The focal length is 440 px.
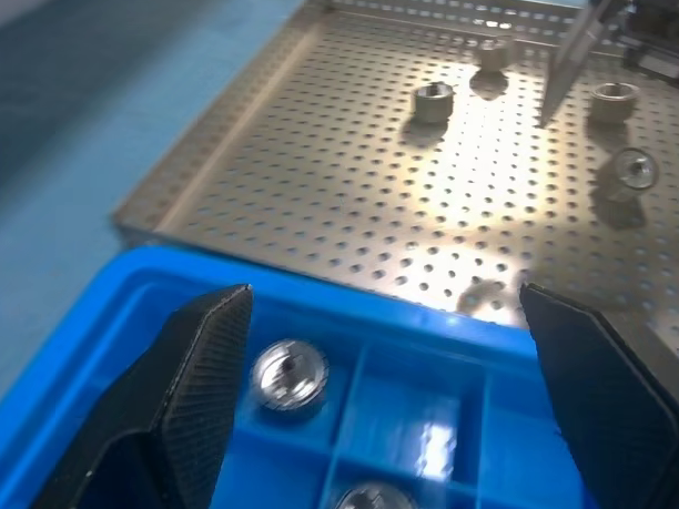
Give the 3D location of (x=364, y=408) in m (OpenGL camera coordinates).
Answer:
(0.012, -0.074, -0.207)

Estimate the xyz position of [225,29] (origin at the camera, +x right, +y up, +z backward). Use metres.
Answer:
(-0.127, 0.252, -0.483)

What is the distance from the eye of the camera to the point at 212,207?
31.8 centimetres

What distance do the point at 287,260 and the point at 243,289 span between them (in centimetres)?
19.0

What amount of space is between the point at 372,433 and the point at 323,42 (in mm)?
413

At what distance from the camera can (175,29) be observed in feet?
1.58

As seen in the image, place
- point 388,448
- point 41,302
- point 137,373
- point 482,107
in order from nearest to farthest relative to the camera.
1. point 137,373
2. point 388,448
3. point 41,302
4. point 482,107

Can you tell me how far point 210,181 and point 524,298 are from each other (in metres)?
0.28

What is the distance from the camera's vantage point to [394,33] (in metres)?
0.48

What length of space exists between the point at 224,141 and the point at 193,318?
1.004 feet

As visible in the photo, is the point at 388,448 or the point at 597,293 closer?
the point at 388,448

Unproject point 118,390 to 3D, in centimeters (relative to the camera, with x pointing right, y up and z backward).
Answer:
(-3.3, -2.1, -6.4)

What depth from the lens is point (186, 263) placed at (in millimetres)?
211

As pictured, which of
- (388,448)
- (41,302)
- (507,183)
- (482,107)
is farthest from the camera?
(482,107)

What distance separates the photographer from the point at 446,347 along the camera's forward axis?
0.623 ft

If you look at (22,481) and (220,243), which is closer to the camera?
(22,481)

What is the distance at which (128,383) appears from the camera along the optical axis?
0.07 m

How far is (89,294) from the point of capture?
0.20 m

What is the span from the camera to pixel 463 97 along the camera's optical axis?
0.41 meters

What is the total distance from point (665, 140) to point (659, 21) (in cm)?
20.7

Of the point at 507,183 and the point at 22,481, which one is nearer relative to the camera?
the point at 22,481

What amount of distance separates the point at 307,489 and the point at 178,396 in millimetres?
144

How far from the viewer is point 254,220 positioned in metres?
0.31
